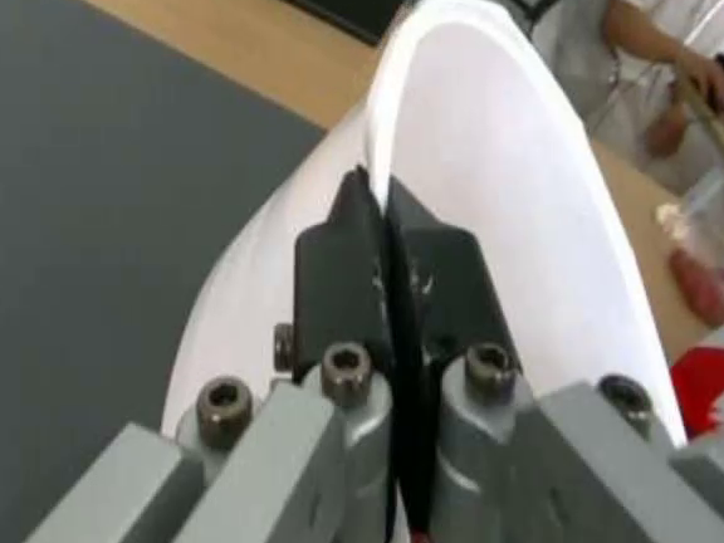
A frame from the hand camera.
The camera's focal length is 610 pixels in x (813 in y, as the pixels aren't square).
Prompt: Which one is deeper in the image, the surface at [15, 482] or the surface at [625, 189]?
Response: surface at [625, 189]

Prompt: Calculate the distance from the surface at [15, 482] to the surface at [118, 367]. Give it in m. Digits only.
Response: 0.063

Prompt: Estimate the distance between the camera and the surface at [669, 137]. Give it in m. Digits only.
Response: 2.000

